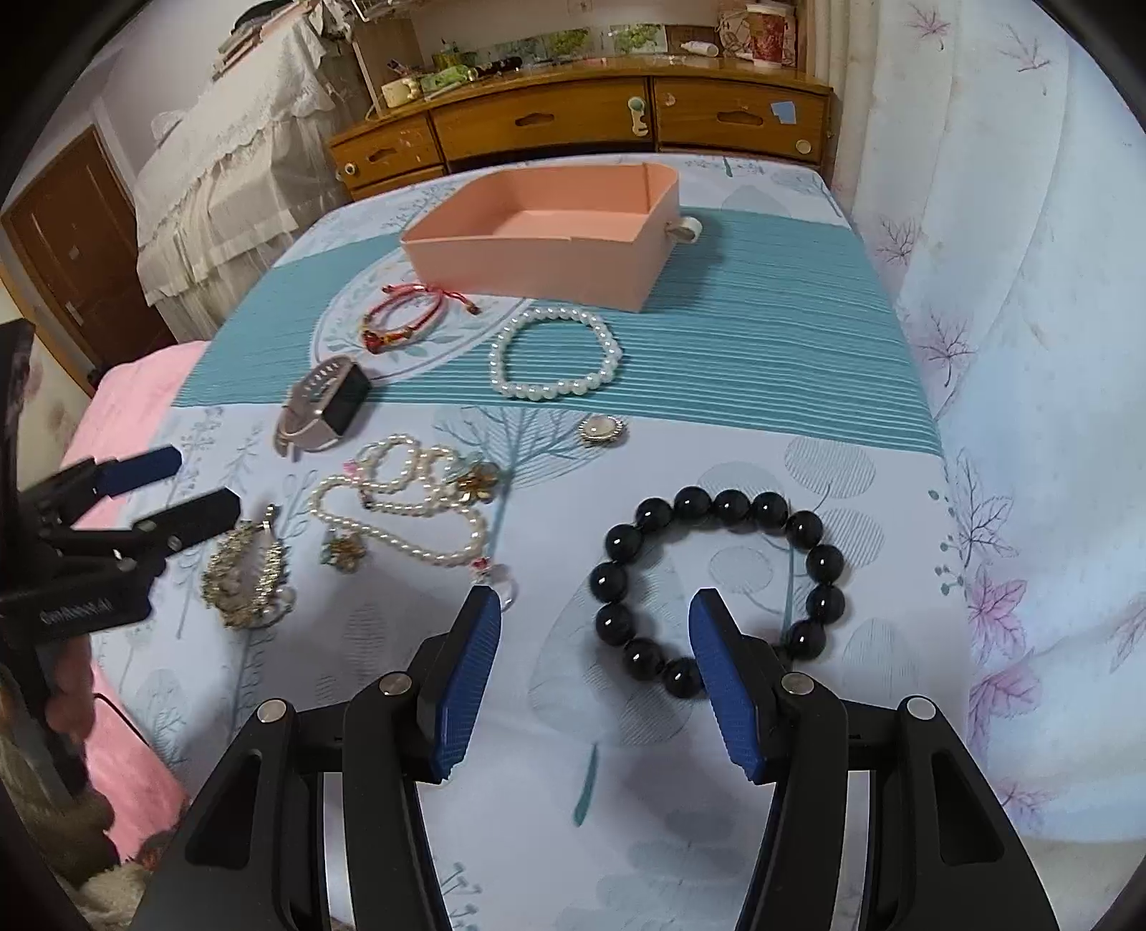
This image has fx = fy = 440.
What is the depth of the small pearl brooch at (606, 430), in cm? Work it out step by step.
Real size: about 2.2 cm
Edges: (578, 430), (626, 430)
Apparent size = 626 - 578 = 48 px
Depth = focal length * real size / apparent size = 440 * 2.2 / 48 = 20.2 cm
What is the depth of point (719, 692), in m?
0.087
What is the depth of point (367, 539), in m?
0.191
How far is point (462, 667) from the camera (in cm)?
8.4
